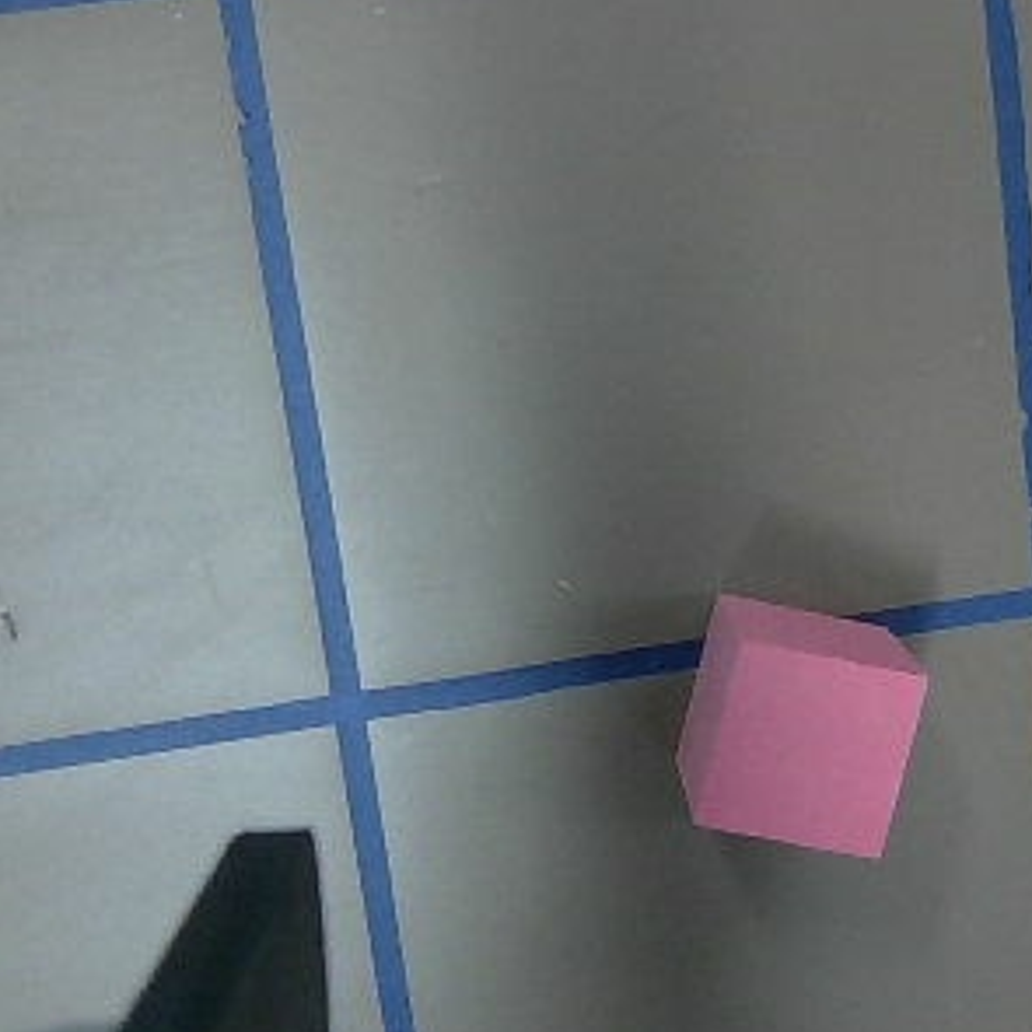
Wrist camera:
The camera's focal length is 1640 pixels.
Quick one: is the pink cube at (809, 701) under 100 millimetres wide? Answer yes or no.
Yes
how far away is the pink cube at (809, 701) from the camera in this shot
Around 485 millimetres
